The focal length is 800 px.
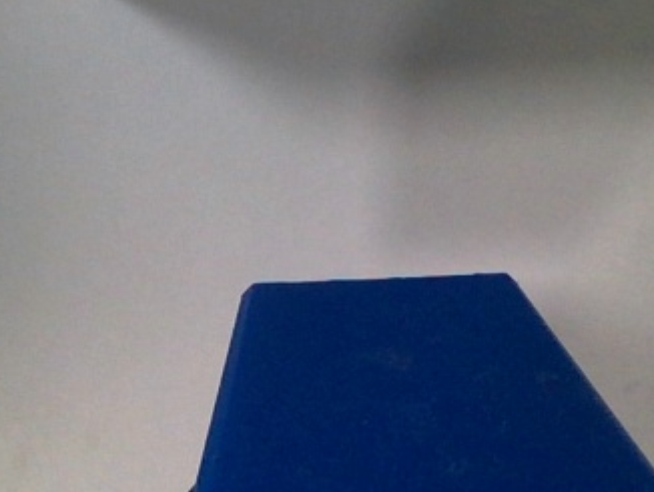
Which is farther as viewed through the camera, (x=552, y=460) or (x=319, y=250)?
(x=319, y=250)

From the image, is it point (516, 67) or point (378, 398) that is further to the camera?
point (516, 67)

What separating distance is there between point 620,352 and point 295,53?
0.355 ft

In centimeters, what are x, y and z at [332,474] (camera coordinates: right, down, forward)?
(0.0, 2.1, 7.1)

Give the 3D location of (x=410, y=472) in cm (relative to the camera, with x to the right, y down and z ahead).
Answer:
(0.8, 2.1, 7.1)

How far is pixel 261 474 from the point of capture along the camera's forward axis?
0.235 feet

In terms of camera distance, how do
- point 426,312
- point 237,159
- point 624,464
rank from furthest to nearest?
point 237,159, point 426,312, point 624,464

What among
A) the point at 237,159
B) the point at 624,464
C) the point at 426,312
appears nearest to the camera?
the point at 624,464

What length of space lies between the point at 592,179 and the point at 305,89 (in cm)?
7.2

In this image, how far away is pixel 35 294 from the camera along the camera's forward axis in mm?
187

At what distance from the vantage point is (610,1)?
0.614 ft

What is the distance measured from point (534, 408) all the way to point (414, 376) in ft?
0.046

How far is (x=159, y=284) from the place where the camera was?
7.43 inches

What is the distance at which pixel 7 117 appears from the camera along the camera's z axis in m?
0.180

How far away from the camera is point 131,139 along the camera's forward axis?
18.3 centimetres

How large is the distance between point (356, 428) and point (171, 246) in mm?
117

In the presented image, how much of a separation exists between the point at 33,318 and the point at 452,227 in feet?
0.334

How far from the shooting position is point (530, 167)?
0.629ft

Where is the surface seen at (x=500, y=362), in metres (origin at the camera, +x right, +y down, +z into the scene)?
(0.020, 0.014, 0.092)

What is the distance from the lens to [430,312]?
0.108 m

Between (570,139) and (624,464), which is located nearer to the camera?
(624,464)

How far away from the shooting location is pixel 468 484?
0.069 m

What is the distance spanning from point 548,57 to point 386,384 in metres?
0.124
